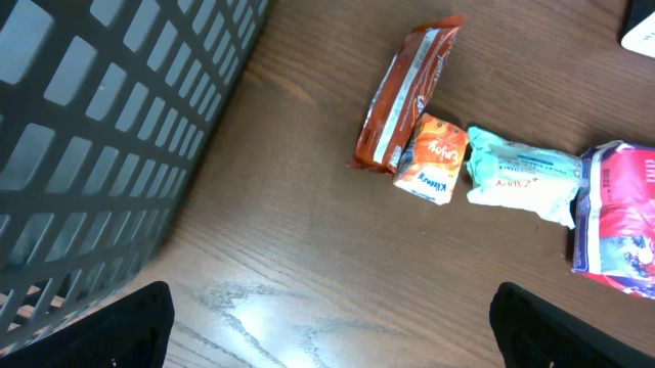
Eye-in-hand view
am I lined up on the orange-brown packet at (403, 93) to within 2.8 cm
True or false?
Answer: False
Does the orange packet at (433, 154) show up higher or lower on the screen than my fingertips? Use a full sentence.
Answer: The orange packet at (433, 154) is higher in the image.
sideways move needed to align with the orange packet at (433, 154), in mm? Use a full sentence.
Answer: The lateral move that lines the hand up with the orange packet at (433, 154) is 95 mm to the right.
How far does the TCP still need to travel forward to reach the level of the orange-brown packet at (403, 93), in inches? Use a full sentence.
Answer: Depth-wise, along the approach, the orange-brown packet at (403, 93) lies in front of the fingers by 9.7 in.
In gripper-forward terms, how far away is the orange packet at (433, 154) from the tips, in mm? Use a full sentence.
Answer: Along the tool axis, the orange packet at (433, 154) sits beyond the tool tip by 216 mm.
